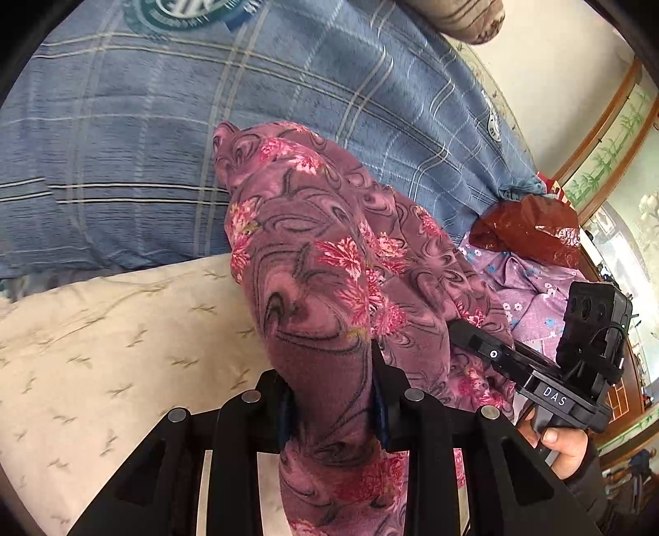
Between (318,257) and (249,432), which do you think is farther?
(318,257)

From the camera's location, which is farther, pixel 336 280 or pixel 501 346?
pixel 501 346

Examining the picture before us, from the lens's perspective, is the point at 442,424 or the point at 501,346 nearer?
the point at 442,424

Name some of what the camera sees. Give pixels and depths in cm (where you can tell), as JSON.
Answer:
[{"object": "purple flowery cloth", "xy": [313, 256], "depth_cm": 8.7}, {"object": "cream pillow", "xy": [103, 329]}]

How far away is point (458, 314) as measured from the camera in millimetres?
174

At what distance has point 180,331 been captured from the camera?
0.570ft

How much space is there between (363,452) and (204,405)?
5.05 inches

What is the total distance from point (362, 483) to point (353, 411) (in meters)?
0.037

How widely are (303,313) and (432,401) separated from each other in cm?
5.1

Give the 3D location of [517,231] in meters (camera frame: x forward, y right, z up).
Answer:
(0.460, 0.429, 0.098)

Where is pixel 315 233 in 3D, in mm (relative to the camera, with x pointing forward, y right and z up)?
(92, -5, 15)

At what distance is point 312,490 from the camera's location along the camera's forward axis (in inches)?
3.07

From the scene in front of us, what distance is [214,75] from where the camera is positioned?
12.3cm

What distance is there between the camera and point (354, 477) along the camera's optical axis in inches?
3.04

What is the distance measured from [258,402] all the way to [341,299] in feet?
0.143

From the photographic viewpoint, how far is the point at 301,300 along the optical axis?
0.081 metres

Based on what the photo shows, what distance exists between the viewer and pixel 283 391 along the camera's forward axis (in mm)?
81

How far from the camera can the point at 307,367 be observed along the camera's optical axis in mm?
78
